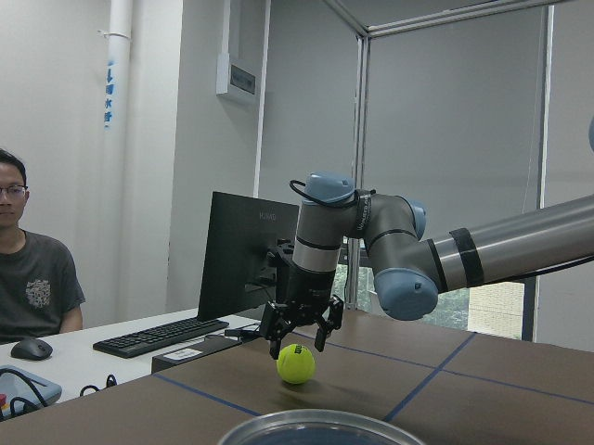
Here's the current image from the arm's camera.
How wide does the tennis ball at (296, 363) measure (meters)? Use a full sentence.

The real width of the tennis ball at (296, 363) is roughly 0.069 meters.

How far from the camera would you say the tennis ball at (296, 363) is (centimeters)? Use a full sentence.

Relative to the camera, the tennis ball at (296, 363) sits at a depth of 74.3 centimeters.

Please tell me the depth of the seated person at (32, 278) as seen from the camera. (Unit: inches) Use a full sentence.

The distance from the camera to the seated person at (32, 278) is 59.2 inches.

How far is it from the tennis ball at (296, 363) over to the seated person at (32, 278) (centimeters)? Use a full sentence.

The vector from the tennis ball at (296, 363) to the seated person at (32, 278) has a length of 119.7 centimeters.

